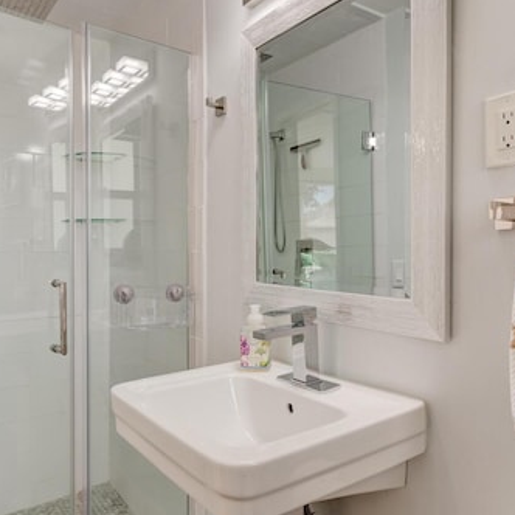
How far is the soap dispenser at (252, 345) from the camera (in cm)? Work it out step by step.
Opposite edges: (255, 303), (255, 369)
Real span ~ 18.8 cm
Apparent span = 369 - 303 = 66 px
Focal length ~ 460 px
Depth = focal length * real span / apparent span = 460 * 18.8 / 66 = 131.0 cm
